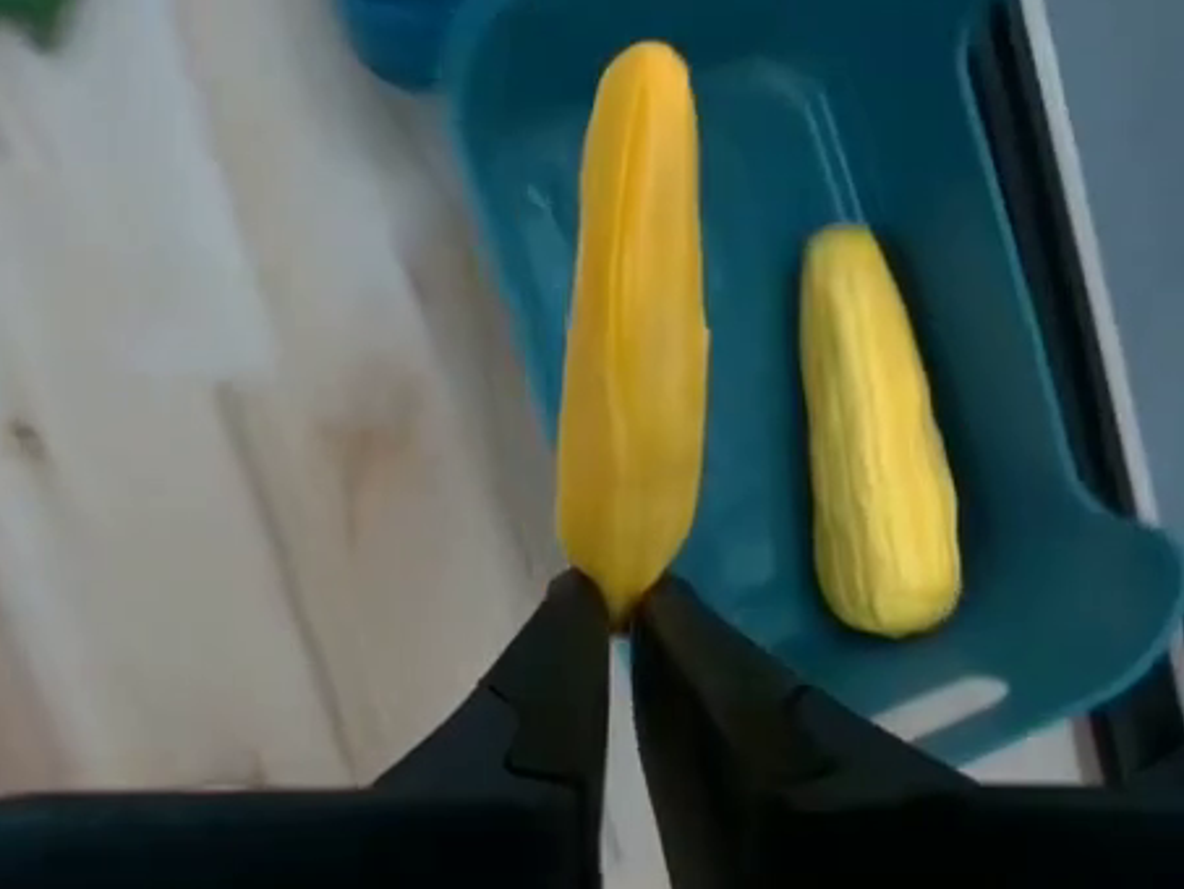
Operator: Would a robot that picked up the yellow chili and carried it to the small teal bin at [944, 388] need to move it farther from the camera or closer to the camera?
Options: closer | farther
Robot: farther
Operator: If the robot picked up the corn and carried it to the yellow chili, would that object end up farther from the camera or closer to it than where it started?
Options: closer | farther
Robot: closer
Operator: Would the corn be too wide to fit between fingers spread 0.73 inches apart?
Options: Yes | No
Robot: Yes
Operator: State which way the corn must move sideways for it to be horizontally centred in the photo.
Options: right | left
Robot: left
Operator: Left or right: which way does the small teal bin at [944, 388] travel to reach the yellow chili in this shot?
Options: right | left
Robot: left
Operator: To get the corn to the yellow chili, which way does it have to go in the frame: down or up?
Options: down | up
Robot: up
